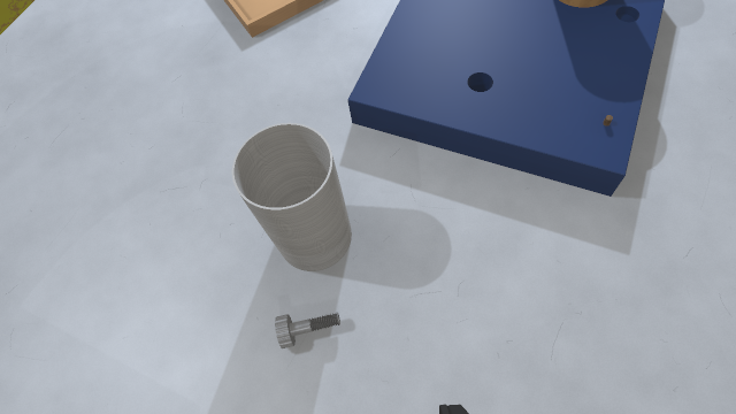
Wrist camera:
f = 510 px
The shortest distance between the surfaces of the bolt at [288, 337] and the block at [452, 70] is 138 mm.
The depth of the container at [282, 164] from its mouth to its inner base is 88 mm.
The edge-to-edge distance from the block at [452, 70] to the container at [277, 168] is 69 mm.
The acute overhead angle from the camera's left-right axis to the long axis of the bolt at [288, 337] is 12°.
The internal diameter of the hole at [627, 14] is 16 mm.
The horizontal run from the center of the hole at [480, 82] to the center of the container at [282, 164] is 154 mm.
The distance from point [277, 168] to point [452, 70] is 147 mm.
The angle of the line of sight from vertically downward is 28°.
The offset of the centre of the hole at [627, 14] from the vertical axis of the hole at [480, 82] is 124 mm.
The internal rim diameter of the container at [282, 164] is 50 mm.
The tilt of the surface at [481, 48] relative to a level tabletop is 0°.
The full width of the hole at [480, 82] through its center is 18 mm.
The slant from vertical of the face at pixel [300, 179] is 1°.
